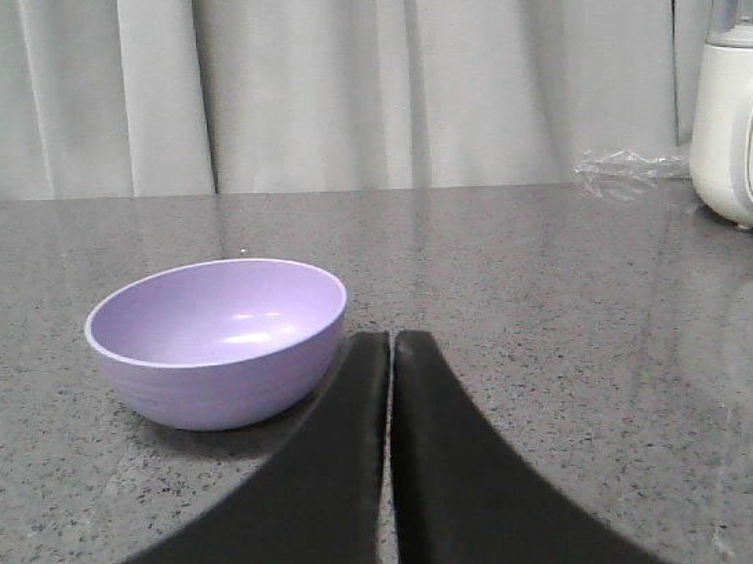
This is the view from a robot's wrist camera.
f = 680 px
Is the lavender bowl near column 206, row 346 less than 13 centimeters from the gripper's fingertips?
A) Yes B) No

B

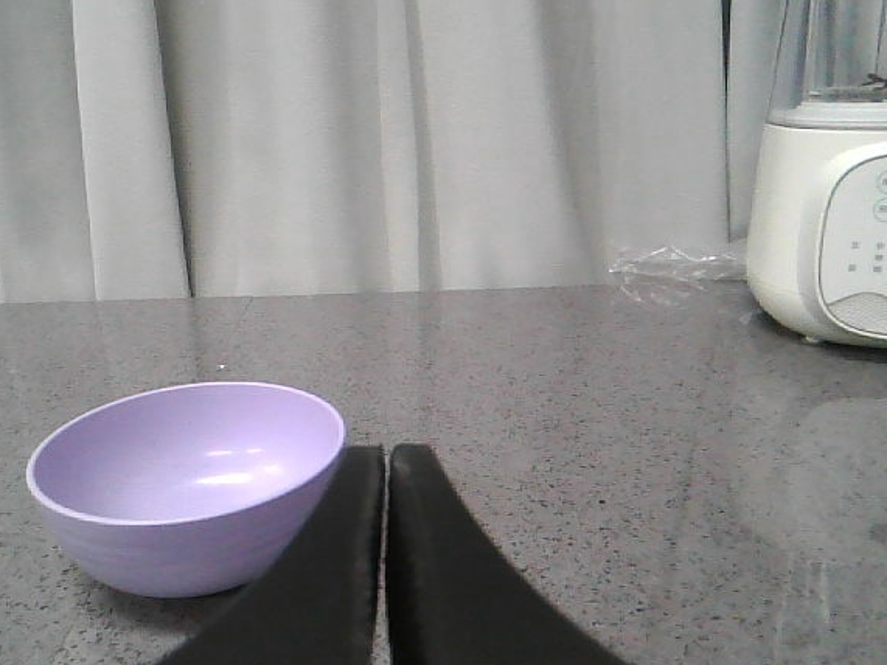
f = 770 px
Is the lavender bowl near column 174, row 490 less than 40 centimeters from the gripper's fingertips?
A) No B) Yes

B

